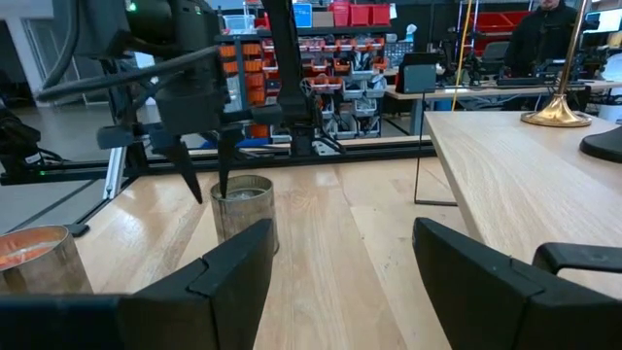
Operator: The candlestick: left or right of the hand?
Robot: Easy: right.
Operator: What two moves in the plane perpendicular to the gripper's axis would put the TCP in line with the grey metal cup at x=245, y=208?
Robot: It's 8.4 cm left and 10.1 cm down in the gripper's frame.
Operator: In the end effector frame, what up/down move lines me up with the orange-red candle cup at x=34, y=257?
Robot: Go 9.9 cm down.
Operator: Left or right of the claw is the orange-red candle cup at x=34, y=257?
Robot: That's left.
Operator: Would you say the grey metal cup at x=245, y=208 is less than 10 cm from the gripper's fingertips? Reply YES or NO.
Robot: NO
